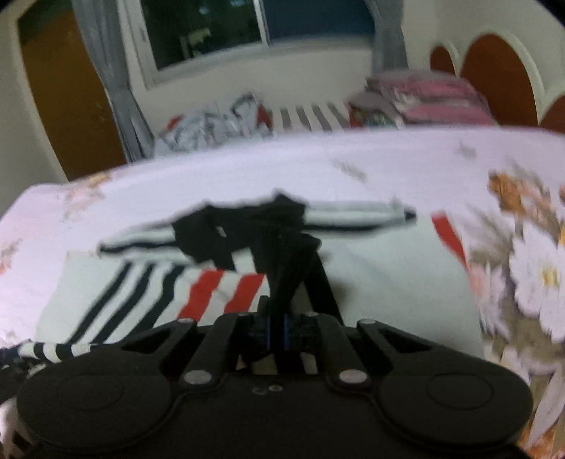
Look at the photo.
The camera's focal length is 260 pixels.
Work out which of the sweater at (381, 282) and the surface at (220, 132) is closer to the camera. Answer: the sweater at (381, 282)
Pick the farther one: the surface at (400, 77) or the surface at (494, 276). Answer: the surface at (400, 77)
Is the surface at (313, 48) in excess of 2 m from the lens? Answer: no
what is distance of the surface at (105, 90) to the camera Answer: 1.389 m
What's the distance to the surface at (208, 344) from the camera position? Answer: 0.073 m
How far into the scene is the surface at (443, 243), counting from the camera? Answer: 0.211 m
